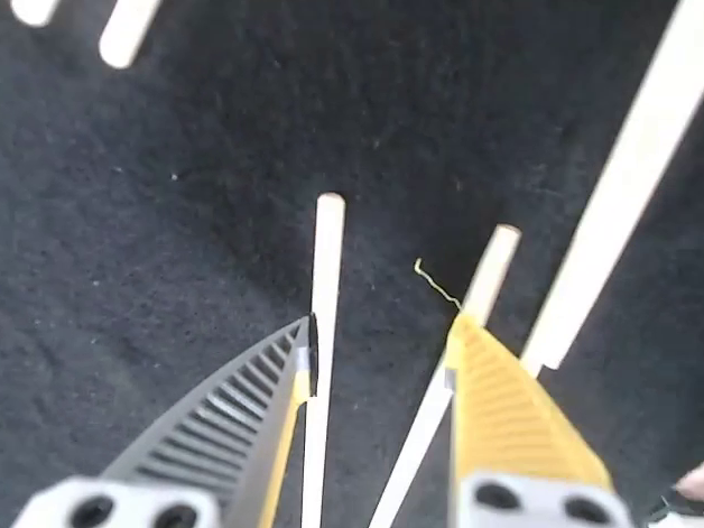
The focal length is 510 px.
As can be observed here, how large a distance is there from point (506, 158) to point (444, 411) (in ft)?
0.248

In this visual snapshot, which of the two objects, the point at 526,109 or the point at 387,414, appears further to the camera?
the point at 387,414

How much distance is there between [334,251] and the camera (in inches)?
4.80

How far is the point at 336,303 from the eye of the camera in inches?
5.09

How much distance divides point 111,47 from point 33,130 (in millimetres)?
25

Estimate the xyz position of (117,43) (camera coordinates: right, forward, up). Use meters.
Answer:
(-0.045, 0.096, 0.042)

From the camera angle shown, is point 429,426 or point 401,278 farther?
point 429,426

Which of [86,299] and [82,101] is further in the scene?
[86,299]

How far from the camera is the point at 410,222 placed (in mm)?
120

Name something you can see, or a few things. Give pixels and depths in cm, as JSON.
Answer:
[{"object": "black cloth", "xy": [163, 216], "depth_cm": 11.4}]

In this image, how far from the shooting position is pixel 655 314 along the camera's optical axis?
0.138 m

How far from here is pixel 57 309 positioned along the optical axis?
0.124 m

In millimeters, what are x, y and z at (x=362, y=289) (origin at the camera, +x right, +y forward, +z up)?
(3, 128, -6)

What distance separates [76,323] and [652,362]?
0.508 feet

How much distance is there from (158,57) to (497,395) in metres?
0.093

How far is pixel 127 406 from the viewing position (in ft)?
0.463

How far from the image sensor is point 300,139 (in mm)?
108

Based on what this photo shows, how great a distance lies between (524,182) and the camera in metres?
0.117
